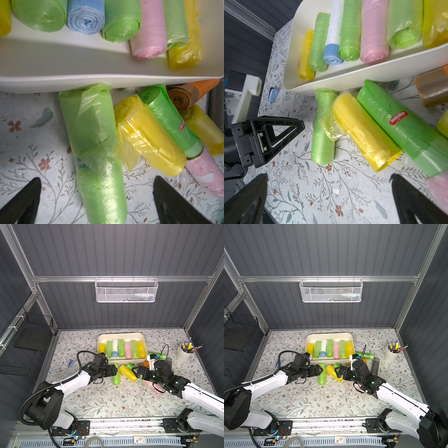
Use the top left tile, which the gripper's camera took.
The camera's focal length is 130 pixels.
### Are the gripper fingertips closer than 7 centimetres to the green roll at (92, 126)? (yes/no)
yes

